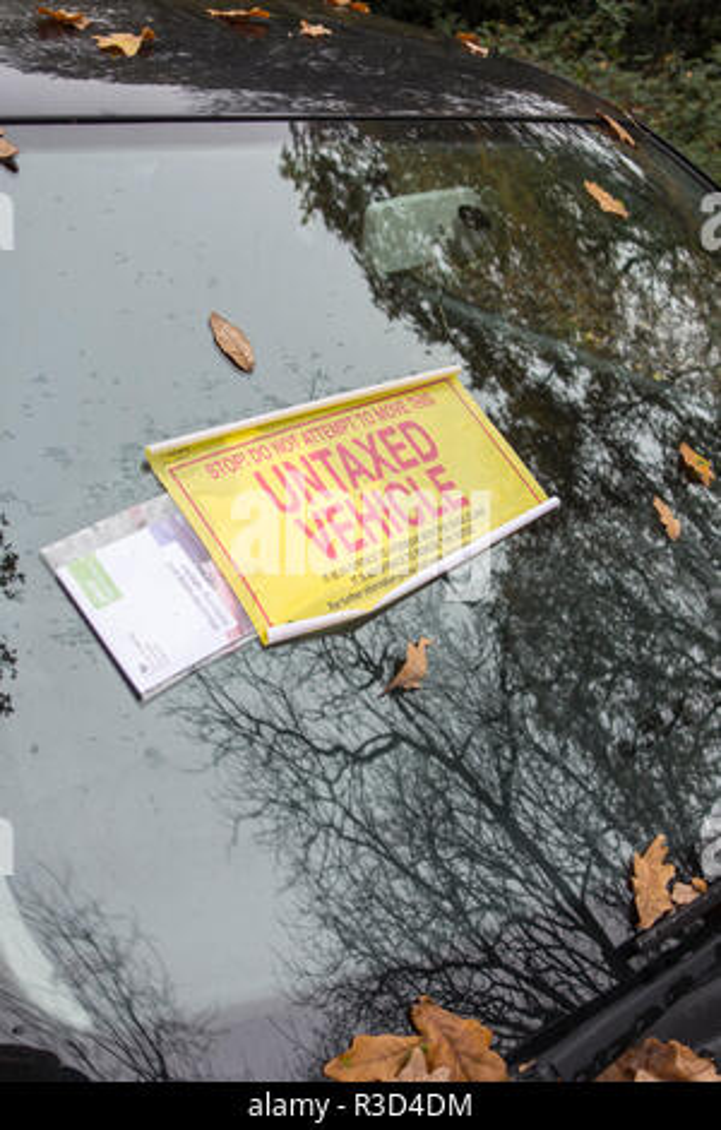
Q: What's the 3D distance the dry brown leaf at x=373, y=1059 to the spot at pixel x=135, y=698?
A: 30 cm
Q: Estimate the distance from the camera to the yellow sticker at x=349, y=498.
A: 129 cm
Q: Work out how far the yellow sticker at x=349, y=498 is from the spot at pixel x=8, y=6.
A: 62 cm
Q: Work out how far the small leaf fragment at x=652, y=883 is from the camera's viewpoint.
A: 122 cm
